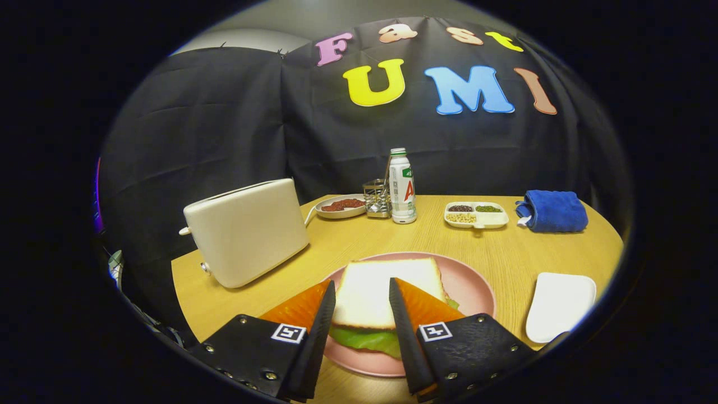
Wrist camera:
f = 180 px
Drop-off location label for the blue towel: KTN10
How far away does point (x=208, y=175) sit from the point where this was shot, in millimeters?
~618 millimeters

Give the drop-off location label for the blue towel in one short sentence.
The drop-off location label for the blue towel is KTN10.

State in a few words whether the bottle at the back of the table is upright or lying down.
standing upright

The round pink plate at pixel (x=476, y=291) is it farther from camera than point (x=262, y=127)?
no

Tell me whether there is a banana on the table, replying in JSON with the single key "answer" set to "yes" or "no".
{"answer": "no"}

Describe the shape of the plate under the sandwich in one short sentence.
The plate is round.

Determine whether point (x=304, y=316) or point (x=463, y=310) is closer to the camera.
point (x=304, y=316)

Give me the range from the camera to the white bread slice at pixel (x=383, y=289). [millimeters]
~160 millimeters

